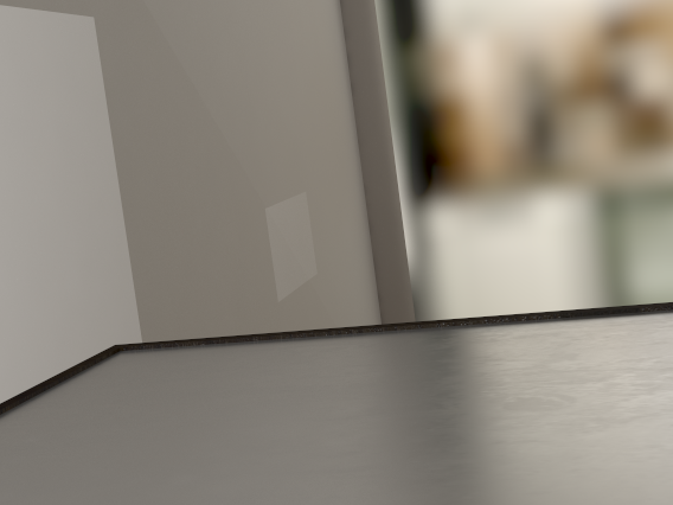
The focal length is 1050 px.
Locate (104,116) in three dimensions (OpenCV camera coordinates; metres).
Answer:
(-0.51, -0.30, 2.29)

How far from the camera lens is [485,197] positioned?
4.42m

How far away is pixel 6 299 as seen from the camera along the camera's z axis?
187 centimetres

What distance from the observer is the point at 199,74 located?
2846mm

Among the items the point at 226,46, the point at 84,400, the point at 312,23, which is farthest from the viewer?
the point at 312,23

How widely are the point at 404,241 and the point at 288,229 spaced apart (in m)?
1.17

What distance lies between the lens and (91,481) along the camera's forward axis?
0.70m

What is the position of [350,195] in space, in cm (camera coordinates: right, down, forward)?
(6, -24, 432)

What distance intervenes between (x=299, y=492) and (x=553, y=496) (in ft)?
0.49

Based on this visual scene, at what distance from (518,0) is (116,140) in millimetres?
2429

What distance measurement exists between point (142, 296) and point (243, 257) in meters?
0.68

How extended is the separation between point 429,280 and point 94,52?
2.51 meters

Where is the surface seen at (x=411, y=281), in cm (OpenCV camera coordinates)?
(32, 12, 456)

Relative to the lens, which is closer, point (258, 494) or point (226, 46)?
point (258, 494)

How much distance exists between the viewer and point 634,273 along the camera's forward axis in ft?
14.2

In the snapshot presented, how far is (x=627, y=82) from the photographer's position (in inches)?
166

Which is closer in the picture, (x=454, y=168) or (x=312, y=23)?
(x=312, y=23)

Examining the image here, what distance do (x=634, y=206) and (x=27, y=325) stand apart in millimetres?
2960

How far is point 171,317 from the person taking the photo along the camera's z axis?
2.53m

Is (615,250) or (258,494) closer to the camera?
(258,494)

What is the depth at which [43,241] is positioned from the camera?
2003 mm

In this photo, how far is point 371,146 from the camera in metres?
4.54

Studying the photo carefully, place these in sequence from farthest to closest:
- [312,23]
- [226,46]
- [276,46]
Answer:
[312,23] → [276,46] → [226,46]
